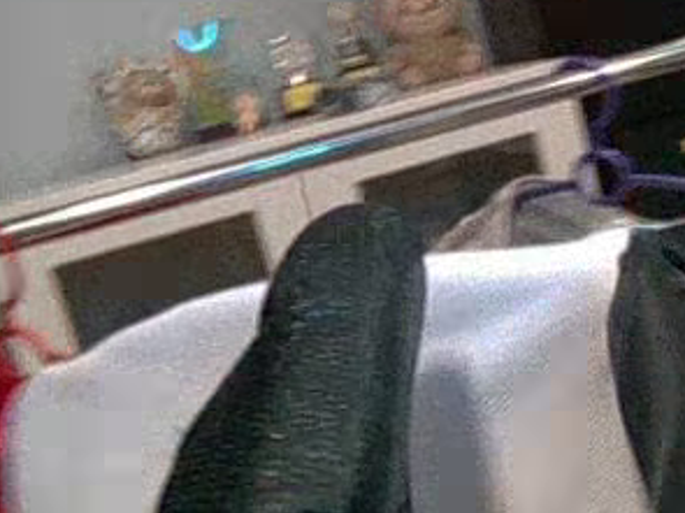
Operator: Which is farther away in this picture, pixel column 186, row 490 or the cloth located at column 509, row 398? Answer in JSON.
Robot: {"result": "cloth located at column 509, row 398"}
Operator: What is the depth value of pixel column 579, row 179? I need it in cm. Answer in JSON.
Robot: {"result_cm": 73}
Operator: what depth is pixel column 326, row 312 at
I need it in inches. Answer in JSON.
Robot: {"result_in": 3}
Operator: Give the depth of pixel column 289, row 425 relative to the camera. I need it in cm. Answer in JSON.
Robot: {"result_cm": 6}
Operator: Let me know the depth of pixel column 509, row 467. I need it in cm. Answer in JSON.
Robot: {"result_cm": 10}
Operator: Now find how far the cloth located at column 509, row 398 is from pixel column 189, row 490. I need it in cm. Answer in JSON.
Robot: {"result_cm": 5}
